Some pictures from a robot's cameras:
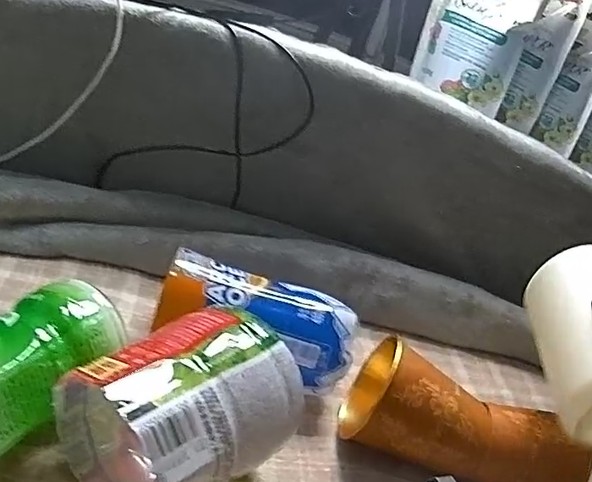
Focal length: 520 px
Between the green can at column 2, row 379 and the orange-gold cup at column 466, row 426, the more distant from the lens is the orange-gold cup.
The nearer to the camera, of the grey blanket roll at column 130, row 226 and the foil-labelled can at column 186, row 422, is the foil-labelled can.
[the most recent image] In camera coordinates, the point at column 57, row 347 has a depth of 8.4 inches.
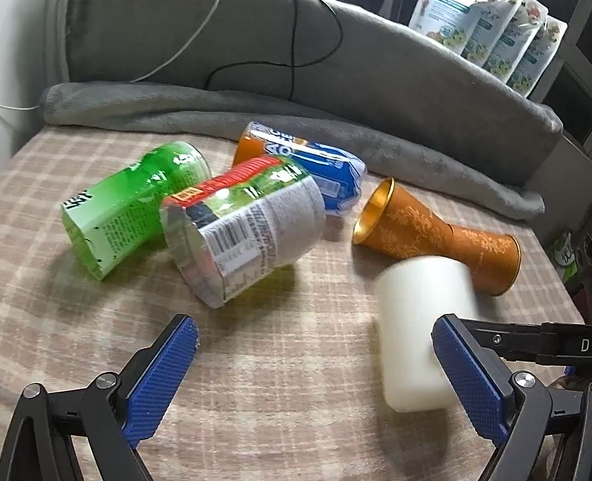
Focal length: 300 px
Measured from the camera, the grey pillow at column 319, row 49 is 12.1 inches away.
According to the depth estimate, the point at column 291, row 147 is 10.5 inches from the camera.
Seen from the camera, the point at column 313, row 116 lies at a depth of 14.2 inches.
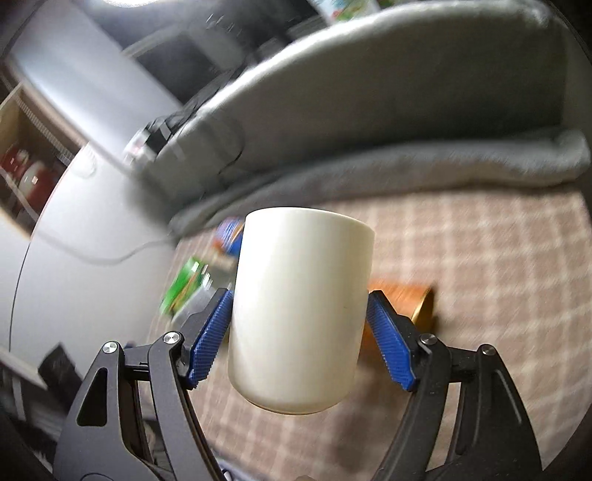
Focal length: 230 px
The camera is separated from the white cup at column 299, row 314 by 3.4 inches.
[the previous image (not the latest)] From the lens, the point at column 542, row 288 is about 13.1 inches away.
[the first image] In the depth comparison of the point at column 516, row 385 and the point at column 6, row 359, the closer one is the point at column 6, row 359.
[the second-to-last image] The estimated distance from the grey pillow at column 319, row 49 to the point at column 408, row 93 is 5.2 inches.
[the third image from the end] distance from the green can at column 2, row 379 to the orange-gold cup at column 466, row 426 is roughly 9.9 inches
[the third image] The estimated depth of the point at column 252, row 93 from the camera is 9.4 inches.
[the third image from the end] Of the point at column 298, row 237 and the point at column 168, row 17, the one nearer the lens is the point at column 168, row 17.
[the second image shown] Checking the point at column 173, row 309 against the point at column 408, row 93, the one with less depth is the point at column 173, row 309.
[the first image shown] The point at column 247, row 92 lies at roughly 15.1 inches from the camera.
